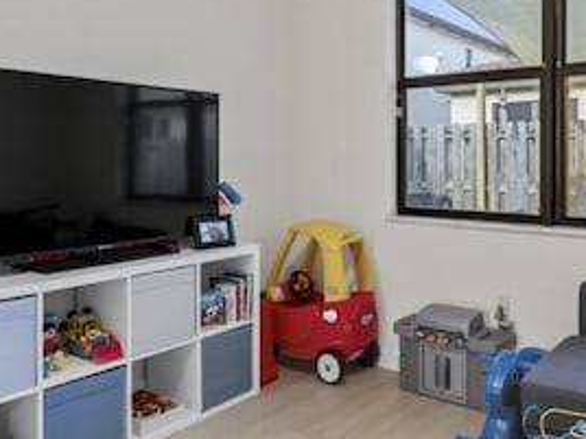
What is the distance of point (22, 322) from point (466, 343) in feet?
6.15

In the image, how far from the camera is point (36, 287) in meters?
2.31

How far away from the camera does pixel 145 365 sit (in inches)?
122

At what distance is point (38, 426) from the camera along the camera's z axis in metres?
2.34

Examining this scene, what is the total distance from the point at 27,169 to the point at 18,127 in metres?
0.15

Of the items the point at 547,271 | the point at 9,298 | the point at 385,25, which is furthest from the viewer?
the point at 385,25

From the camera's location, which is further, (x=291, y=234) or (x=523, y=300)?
(x=291, y=234)

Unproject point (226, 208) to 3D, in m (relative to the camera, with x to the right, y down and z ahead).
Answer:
(-0.34, -0.06, 3.46)

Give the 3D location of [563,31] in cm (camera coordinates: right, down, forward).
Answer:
(129, -90, 284)

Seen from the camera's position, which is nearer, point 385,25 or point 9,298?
point 9,298

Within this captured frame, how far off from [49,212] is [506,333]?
82.9 inches

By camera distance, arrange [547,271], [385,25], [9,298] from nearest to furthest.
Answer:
[9,298], [547,271], [385,25]

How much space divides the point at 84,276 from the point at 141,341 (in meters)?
0.39

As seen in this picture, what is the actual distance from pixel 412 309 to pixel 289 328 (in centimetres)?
67

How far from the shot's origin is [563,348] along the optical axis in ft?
7.72

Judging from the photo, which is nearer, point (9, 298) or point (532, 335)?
point (9, 298)

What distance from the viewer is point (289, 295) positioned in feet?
11.8

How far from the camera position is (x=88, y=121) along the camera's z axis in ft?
8.51

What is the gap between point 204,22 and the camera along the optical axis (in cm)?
335

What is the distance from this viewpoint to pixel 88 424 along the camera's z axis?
2.48m

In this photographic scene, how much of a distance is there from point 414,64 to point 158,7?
4.49 ft

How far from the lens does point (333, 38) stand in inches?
144

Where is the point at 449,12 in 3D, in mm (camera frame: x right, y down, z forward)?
(859, -1130, 3305)
